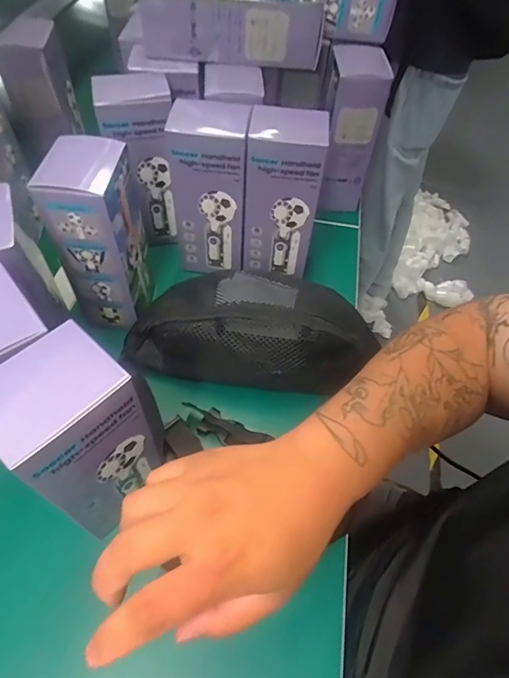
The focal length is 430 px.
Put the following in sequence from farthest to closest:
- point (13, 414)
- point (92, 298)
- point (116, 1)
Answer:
point (116, 1)
point (92, 298)
point (13, 414)

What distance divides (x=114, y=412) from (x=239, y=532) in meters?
0.106

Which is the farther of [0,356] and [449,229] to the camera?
[449,229]

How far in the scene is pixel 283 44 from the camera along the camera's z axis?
1.576 ft

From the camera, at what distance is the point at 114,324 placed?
19.72 inches

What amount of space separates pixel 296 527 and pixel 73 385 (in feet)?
0.514

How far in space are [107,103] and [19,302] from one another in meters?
0.265

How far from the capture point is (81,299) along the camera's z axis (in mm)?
473

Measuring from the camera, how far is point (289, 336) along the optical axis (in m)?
0.411

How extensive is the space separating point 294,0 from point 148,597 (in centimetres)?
54.9

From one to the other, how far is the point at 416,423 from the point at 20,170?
0.564 m

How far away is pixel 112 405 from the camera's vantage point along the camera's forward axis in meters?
0.264

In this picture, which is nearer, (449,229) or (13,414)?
(13,414)

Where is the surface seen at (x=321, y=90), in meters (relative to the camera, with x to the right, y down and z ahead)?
(0.091, -0.337, 0.583)

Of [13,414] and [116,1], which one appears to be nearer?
[13,414]

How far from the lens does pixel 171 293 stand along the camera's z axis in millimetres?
505

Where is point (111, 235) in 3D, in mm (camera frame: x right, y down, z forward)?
(-130, -94, 392)

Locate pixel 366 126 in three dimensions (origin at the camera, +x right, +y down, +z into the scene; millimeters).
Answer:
(141, -268, 543)

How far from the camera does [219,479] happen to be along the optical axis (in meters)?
0.264

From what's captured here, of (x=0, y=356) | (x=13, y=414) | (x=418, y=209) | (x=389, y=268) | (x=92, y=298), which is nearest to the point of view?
(x=13, y=414)

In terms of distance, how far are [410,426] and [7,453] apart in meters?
0.263

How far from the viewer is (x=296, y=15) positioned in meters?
0.459

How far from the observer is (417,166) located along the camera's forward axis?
0.973m
